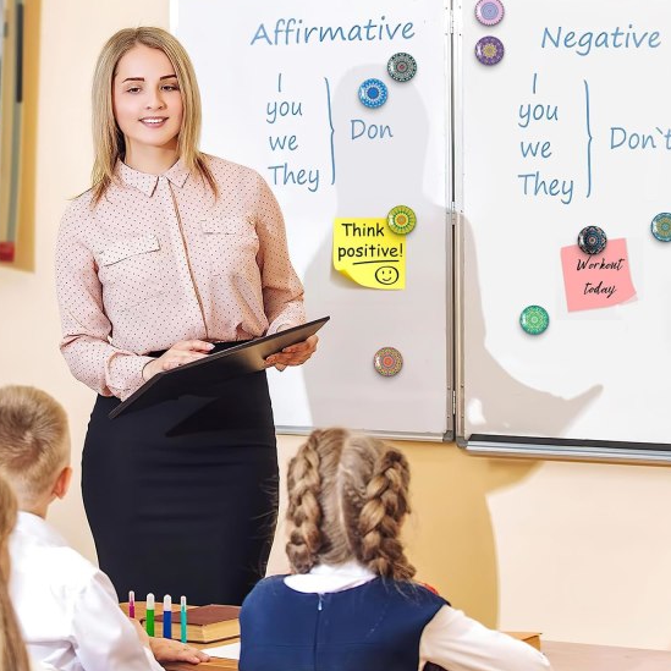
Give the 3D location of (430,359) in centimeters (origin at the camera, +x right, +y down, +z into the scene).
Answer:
(25, 6, 621)

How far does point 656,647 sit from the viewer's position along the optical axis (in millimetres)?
5979

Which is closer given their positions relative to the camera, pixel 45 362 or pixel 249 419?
pixel 249 419

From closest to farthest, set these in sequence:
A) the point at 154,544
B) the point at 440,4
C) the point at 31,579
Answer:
1. the point at 31,579
2. the point at 154,544
3. the point at 440,4

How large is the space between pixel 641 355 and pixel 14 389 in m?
2.55

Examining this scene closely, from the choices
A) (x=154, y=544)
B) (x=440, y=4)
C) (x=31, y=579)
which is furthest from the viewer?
(x=440, y=4)

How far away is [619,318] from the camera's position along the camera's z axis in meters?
5.95

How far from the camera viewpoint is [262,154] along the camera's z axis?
6.47m

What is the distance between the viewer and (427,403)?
623cm

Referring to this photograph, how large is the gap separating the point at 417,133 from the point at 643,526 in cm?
118

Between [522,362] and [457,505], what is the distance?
448mm

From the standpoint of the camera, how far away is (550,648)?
4087 mm

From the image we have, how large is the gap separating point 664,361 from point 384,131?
99 centimetres

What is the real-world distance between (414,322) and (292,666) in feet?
9.63

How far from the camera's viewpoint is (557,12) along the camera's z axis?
601cm

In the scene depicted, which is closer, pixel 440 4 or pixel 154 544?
pixel 154 544

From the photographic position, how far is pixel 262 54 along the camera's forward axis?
6.45m

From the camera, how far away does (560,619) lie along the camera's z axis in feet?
20.1

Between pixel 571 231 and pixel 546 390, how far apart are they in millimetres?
409

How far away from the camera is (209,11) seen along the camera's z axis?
652 cm

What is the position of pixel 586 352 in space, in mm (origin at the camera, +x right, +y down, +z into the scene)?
(633, 43, 6003)

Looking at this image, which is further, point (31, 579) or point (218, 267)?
point (218, 267)

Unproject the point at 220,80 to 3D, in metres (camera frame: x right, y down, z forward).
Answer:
(-0.32, -0.70, 6.52)
